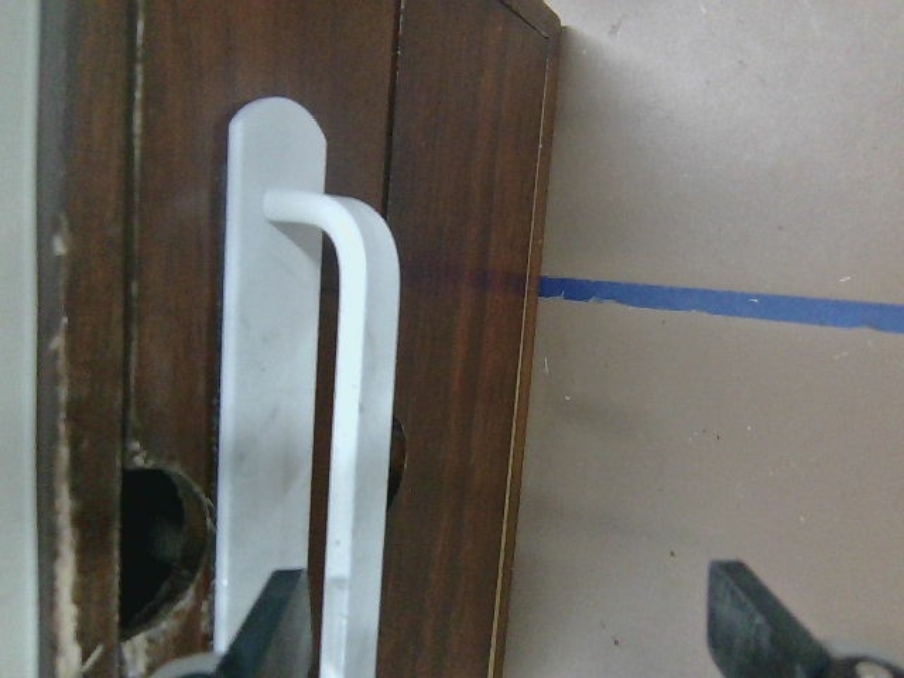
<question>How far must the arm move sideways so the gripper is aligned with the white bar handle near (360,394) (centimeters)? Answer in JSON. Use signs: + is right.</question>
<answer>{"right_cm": -3.2}</answer>
